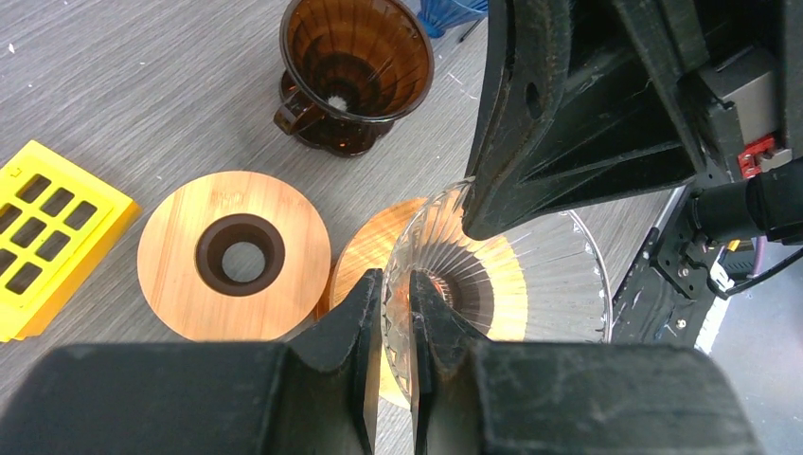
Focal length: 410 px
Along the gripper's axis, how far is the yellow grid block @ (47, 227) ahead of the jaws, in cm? 6.9 centimetres
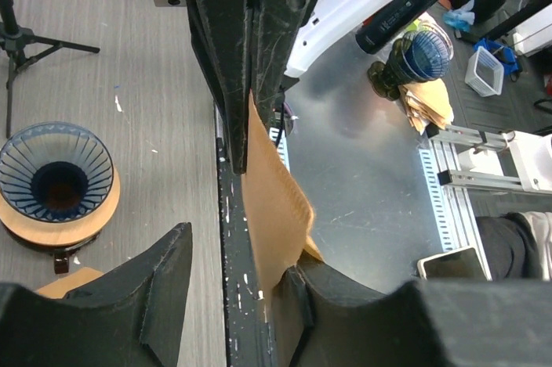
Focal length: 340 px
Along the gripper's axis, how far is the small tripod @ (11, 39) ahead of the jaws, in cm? 31.1 centimetres
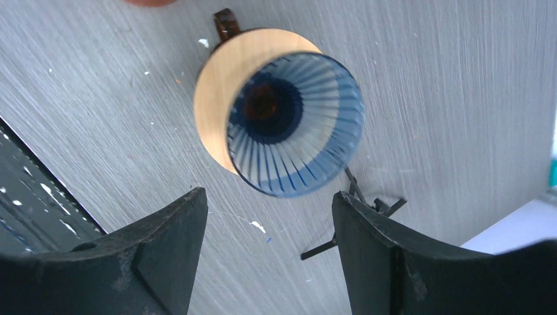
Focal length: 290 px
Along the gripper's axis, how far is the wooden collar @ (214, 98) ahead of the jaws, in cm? 8.8 centimetres
